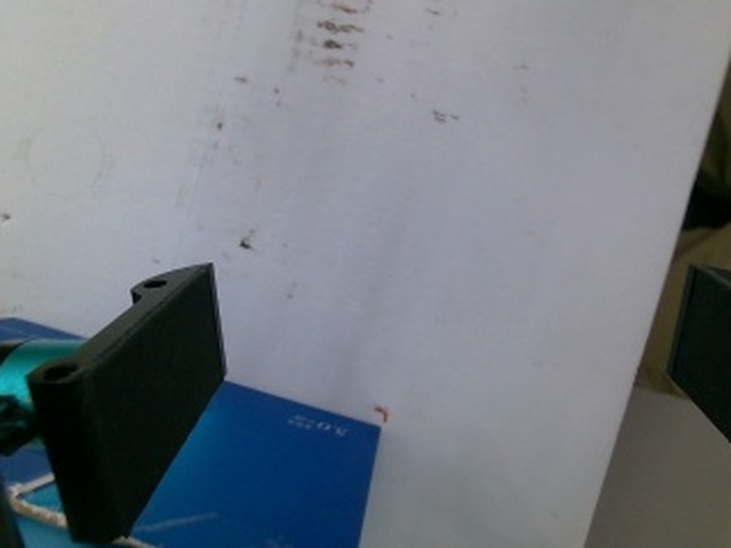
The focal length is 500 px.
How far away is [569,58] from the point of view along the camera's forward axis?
0.297 m

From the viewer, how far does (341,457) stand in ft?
0.859

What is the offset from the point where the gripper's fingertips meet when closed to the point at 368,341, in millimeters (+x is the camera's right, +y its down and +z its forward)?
(-15, 35, 198)

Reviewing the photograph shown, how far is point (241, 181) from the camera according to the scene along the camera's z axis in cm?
31.7

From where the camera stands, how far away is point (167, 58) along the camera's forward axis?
320 mm

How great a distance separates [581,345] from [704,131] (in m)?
0.154

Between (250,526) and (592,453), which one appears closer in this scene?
(250,526)

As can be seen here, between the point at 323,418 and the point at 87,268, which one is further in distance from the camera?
the point at 87,268

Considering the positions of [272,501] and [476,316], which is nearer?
[272,501]

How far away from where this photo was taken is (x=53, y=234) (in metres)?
0.329

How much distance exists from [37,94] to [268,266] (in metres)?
0.183

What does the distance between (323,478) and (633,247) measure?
0.741 ft

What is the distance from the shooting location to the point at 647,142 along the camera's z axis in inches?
11.55

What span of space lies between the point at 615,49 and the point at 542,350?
0.631 feet

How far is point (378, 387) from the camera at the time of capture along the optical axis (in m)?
0.311

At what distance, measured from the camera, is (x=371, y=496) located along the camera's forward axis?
0.312 m

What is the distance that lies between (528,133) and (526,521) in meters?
0.243

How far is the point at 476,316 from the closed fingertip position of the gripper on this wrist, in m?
0.200

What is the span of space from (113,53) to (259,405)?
0.782ft

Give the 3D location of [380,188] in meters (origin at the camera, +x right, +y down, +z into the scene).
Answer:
(0.010, -0.053, 0.309)

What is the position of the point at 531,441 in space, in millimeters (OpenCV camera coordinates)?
(104, 105, 303)

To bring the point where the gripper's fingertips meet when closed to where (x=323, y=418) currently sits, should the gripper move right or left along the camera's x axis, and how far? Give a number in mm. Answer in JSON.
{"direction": "left", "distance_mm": 43}

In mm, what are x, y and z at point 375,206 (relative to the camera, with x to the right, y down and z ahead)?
(7, -42, 309)

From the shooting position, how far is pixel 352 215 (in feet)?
1.019

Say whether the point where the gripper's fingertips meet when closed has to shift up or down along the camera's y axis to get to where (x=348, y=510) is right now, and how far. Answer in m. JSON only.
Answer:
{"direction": "down", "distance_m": 0.096}
